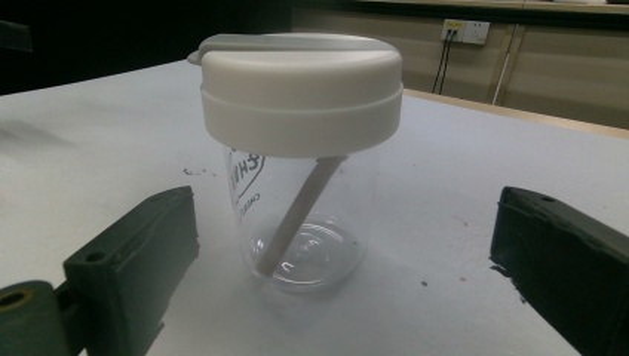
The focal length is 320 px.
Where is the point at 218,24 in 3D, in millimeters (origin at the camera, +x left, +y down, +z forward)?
(305, -499, 1035)

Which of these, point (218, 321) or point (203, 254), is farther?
point (203, 254)

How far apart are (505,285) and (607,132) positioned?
1.193 ft

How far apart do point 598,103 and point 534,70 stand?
255 mm

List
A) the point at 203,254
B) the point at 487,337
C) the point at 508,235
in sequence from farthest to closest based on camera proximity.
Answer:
the point at 203,254 > the point at 487,337 > the point at 508,235

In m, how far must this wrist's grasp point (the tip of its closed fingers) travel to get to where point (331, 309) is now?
0.07

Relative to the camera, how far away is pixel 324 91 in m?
0.10

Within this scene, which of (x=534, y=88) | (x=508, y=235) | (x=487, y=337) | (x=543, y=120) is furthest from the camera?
(x=534, y=88)

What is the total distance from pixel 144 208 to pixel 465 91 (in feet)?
5.08

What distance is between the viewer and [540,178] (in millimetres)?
265

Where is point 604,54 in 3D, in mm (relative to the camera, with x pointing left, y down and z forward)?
(-1028, -440, 1130)

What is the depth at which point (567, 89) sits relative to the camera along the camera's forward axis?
4.054 ft

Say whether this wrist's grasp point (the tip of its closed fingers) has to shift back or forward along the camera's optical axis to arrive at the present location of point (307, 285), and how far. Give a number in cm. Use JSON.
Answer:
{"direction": "forward", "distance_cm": 5.6}

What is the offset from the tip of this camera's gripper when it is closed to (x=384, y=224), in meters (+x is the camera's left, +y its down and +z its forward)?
(-0.038, 0.022, 0.101)

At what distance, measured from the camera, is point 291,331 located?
0.15 m

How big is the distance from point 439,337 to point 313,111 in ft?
0.39

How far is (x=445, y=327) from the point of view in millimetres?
151

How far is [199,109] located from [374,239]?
28.8cm

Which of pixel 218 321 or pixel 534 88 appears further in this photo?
pixel 534 88

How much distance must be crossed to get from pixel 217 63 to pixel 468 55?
57.64 inches

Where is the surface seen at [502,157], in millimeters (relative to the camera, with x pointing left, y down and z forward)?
(-173, -19, 294)

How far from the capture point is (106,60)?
0.79 m

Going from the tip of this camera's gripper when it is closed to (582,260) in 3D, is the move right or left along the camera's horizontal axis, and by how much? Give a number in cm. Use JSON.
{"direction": "right", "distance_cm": 4.5}

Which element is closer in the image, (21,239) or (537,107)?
(21,239)

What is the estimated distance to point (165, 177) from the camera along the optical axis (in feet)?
0.85

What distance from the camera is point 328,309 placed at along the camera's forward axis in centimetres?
15.9

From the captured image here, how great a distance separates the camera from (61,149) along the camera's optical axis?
0.30 m
